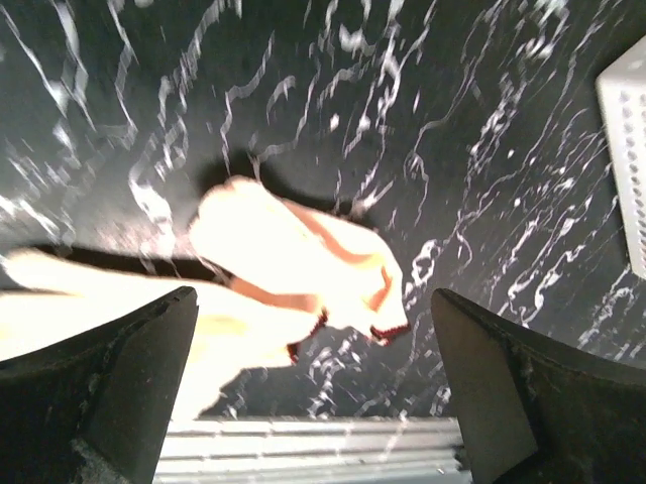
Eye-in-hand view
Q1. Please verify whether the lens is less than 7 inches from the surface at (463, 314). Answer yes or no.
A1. yes

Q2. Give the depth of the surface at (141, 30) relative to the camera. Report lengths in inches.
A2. 7.7

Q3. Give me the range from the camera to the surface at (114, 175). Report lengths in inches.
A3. 8.7

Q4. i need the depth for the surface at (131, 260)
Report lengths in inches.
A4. 9.7

